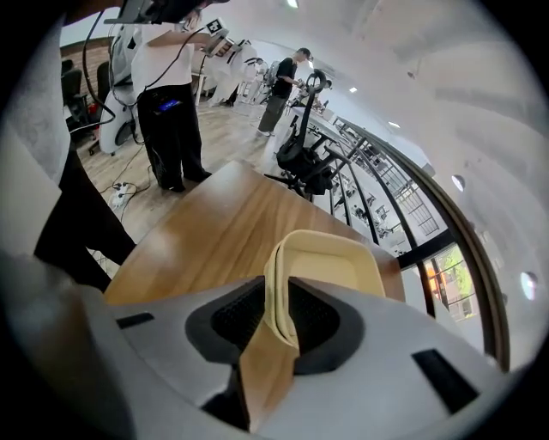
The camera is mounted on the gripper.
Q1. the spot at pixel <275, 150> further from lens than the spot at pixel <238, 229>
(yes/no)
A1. Yes

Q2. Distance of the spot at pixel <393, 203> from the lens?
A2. Close to 24.1 inches.

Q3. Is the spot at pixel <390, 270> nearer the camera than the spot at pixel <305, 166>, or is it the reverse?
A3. The spot at pixel <390, 270>, I think.

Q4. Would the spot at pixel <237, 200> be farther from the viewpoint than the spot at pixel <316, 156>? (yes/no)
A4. No

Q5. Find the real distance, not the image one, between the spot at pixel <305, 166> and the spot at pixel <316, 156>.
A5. Around 11.5 inches.

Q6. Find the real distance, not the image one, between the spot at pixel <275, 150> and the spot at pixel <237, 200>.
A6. I get 88.2 inches.

